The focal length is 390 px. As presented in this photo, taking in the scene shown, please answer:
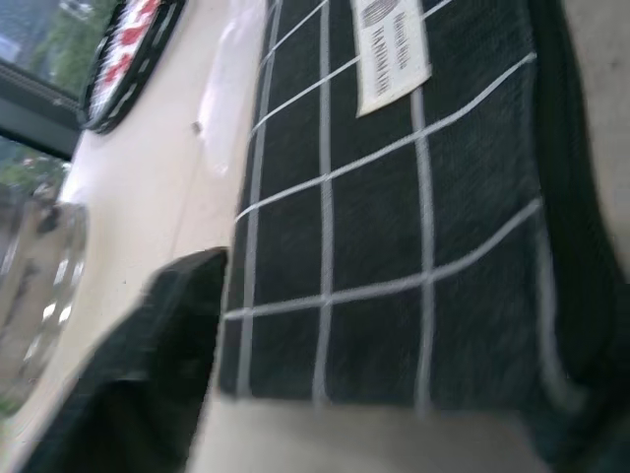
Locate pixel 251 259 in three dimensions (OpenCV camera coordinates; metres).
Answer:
(-0.020, 0.007, 0.121)

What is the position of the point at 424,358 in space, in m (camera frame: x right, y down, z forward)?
(0.021, 0.024, 0.076)

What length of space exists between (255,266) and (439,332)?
0.062 metres

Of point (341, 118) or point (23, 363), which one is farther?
point (23, 363)

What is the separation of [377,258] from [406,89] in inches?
1.84

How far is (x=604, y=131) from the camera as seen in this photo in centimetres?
7.6

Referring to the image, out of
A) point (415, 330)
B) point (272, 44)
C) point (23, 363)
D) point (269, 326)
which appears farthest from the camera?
point (23, 363)

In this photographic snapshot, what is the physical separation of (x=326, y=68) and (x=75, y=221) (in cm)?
26.1

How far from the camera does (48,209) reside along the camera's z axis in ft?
1.019

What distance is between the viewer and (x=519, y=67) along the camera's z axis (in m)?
0.082

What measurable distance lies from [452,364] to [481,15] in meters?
0.082

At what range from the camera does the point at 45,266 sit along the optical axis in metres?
0.295

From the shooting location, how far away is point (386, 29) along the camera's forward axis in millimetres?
115

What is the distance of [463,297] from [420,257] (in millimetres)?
13

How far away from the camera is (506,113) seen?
3.17 inches

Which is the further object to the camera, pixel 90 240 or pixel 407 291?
pixel 90 240

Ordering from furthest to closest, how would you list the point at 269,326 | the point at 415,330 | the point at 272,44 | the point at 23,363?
the point at 23,363 → the point at 272,44 → the point at 269,326 → the point at 415,330

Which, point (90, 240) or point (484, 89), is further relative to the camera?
point (90, 240)

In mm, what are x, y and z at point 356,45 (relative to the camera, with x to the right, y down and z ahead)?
(13, -61, 123)

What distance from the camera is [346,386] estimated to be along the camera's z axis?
0.086m

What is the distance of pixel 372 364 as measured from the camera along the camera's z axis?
0.083 m

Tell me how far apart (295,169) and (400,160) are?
0.126 ft

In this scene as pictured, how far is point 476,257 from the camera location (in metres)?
0.074
